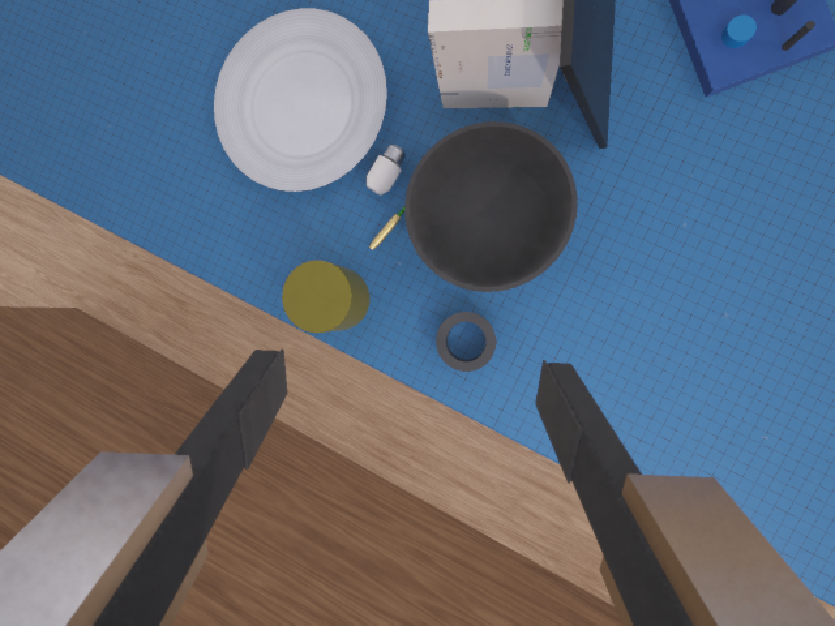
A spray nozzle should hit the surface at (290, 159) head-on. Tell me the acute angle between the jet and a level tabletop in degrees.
66

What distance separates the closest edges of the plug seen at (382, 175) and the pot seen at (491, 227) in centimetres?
3

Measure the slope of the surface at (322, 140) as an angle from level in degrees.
1

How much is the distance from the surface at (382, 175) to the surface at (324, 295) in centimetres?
11

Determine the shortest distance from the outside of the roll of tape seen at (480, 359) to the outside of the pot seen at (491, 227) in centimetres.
2

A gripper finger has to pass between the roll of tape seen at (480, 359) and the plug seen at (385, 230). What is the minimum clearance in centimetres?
9

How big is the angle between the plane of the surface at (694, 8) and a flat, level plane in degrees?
0

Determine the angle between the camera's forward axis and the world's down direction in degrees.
9

